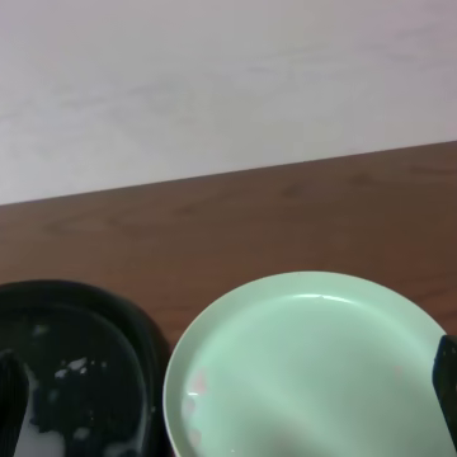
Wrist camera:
sideways offset of the plate located at (302, 362) from fingertips:
right: 6 cm
fingers to the plate located at (302, 362) forward along the approach axis:
15 cm
